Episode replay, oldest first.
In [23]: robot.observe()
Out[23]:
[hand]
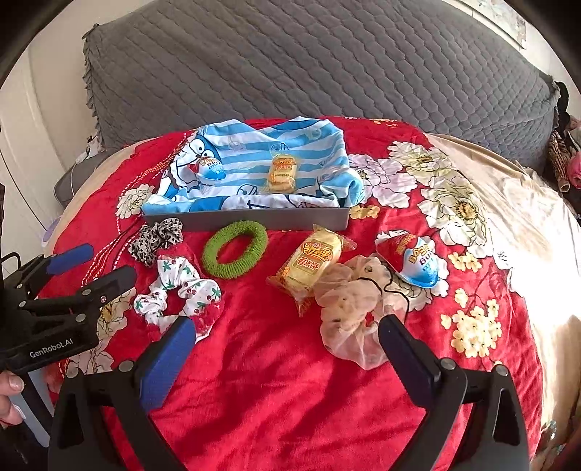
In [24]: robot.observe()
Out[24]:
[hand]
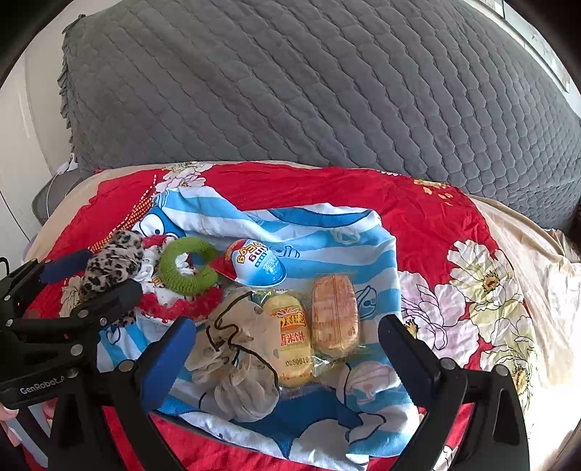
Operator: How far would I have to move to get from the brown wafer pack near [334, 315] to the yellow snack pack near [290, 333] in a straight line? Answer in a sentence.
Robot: Between the brown wafer pack near [334, 315] and the yellow snack pack near [290, 333], the distance is 0.038 m.
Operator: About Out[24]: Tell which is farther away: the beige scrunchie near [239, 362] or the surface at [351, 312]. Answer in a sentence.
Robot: Between the beige scrunchie near [239, 362] and the surface at [351, 312], the greater distance from the camera belongs to the surface at [351, 312].
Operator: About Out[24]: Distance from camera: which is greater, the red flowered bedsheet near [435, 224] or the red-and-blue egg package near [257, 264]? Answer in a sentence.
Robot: Comparing the red flowered bedsheet near [435, 224] with the red-and-blue egg package near [257, 264], the object at greater depth is the red flowered bedsheet.
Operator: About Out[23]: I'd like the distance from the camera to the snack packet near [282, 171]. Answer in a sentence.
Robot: Measured from the camera, the snack packet near [282, 171] is 0.304 m away.
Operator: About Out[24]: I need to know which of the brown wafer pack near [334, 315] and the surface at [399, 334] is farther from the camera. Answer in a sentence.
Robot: Between the brown wafer pack near [334, 315] and the surface at [399, 334], the greater distance from the camera belongs to the brown wafer pack near [334, 315].
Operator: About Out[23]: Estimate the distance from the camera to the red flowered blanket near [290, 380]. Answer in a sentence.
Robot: The scene depth at the red flowered blanket near [290, 380] is 0.168 m.
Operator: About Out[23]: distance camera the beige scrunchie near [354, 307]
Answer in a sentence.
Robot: From where the picture was taken, the beige scrunchie near [354, 307] is about 0.162 m away.
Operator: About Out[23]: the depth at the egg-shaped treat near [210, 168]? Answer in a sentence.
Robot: The estimated depth of the egg-shaped treat near [210, 168] from the camera is 0.321 m.
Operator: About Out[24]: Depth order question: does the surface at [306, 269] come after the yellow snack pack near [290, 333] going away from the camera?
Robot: yes
